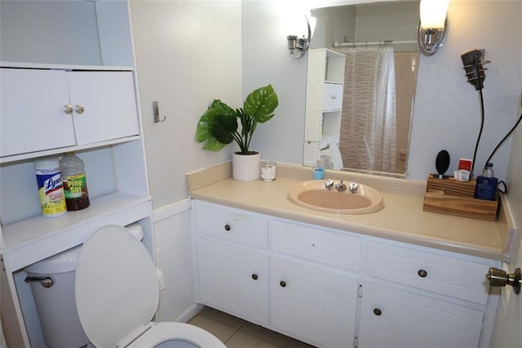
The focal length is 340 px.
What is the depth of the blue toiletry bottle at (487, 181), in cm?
144.9
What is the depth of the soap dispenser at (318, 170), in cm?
195.3
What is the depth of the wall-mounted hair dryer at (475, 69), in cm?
147.9
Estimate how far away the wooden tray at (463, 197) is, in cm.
150.6
